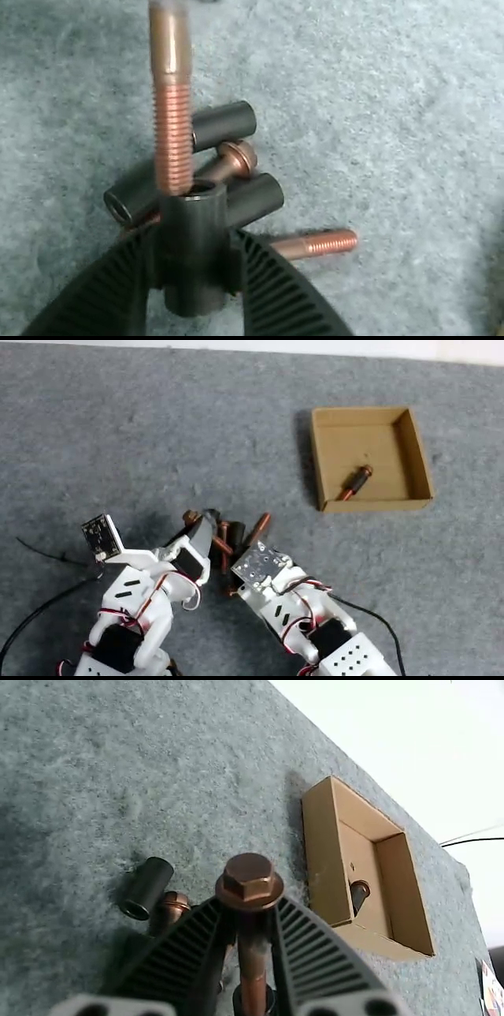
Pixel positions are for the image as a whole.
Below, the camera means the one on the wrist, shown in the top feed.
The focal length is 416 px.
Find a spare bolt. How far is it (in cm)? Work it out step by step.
Pixel: (314, 245)
Edges: (312, 232), (316, 255)
Apparent size = √((316 - 312)² + (255 - 232)²) = 23 px
Physical size ≈ 1.0 cm
Depth = focal length × physical size / apparent size = 416 × 1.0 / 23 = 18.1 cm
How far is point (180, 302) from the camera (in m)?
0.117
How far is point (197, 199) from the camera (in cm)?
11.2
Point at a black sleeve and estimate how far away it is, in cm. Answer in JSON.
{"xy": [192, 236], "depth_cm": 11.3}
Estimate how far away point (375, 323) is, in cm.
17.1
